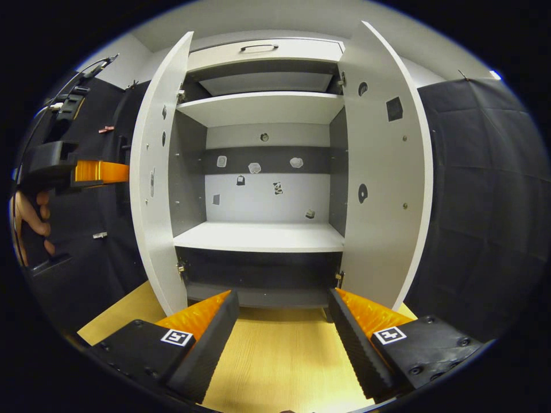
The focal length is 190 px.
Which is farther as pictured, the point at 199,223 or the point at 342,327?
the point at 199,223

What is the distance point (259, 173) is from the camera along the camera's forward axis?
0.653 meters

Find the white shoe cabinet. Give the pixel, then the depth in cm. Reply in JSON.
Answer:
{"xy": [264, 109], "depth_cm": 51.0}

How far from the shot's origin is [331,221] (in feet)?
2.033

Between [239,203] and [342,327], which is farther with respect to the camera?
[239,203]

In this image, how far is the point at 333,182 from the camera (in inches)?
23.65

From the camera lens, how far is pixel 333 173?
59.4cm

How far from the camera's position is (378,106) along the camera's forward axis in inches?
8.81

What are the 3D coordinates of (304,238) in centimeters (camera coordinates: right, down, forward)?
(7.8, 9.9, 48.1)

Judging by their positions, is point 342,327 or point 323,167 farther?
point 323,167

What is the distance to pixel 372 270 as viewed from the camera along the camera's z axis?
0.868ft

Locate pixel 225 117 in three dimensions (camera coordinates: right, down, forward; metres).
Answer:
(-0.175, -0.352, 0.556)

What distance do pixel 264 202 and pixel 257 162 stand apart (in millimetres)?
169

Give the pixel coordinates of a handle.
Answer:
(259,47)

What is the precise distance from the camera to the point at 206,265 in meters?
0.633

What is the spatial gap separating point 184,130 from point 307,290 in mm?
683

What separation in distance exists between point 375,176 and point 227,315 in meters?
0.296

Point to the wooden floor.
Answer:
(276, 356)

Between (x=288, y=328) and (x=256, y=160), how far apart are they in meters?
0.649

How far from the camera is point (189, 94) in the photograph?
45.4 centimetres
